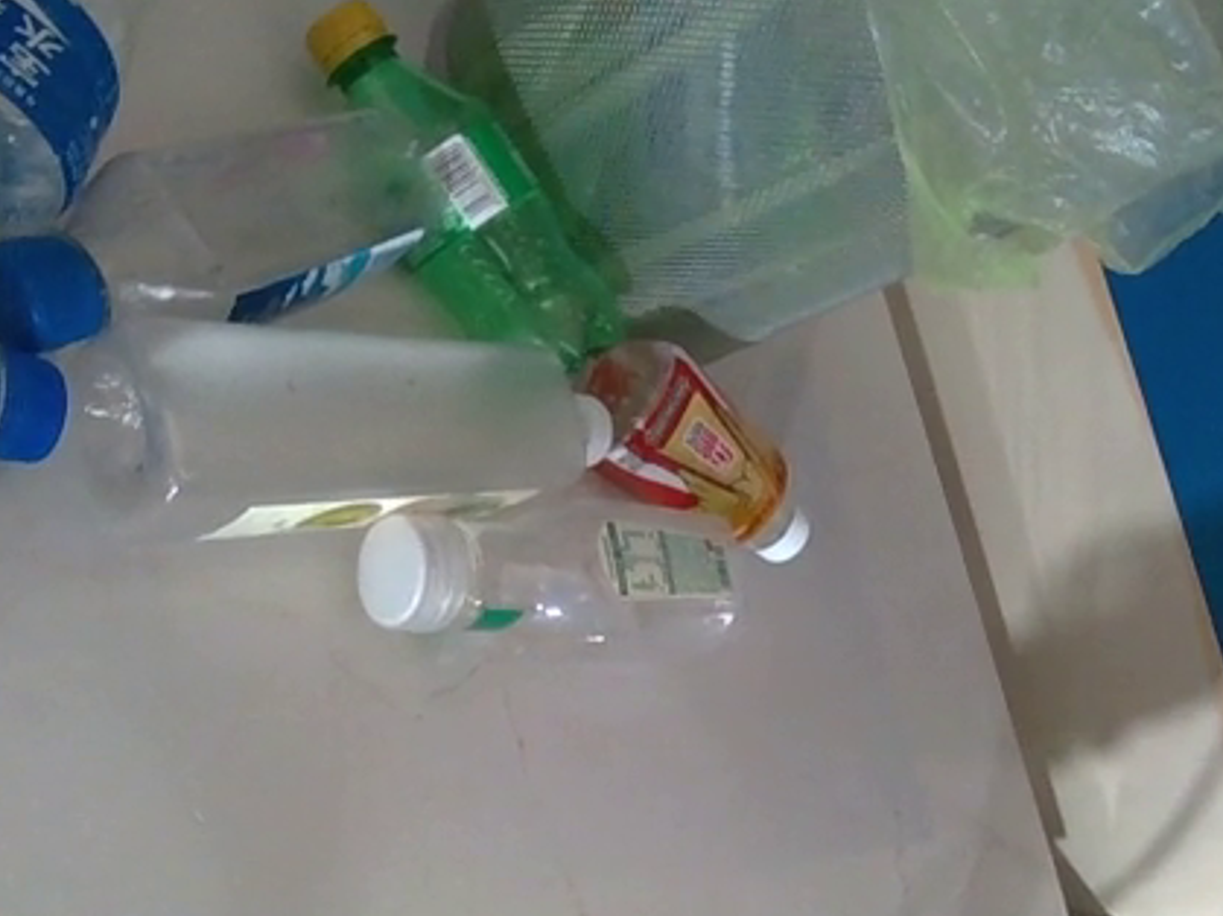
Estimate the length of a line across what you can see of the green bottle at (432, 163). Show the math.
Actual size ≈ 15.5 cm
Opposite edges: (331, 11), (568, 366)
Size in pixels = sqrt((568 - 331)^2 + (366 - 11)^2) = 427 px
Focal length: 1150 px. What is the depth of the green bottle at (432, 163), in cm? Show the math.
Depth = focal length * actual size / size in pixels = 1150 * 15.5 / 427 = 41.7 cm
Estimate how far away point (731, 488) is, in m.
0.510
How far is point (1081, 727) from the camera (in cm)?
82.9
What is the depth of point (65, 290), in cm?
31.0
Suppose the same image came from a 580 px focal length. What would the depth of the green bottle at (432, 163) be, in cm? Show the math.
Depth = focal length * actual size / size in pixels = 580 * 15.5 / 427 = 21.1 cm
